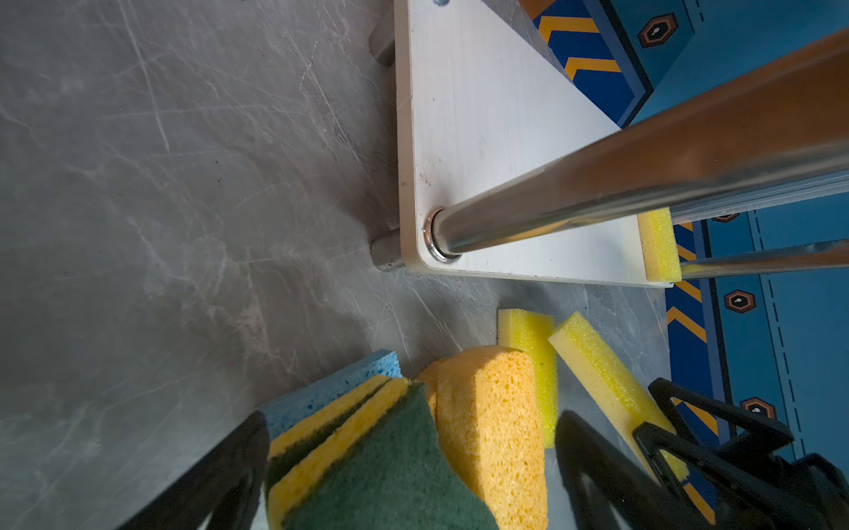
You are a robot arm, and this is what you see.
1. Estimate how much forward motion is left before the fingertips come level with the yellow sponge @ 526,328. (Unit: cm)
15.7
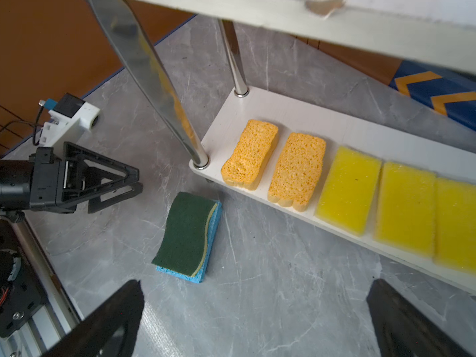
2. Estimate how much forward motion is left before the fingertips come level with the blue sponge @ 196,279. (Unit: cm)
17.6
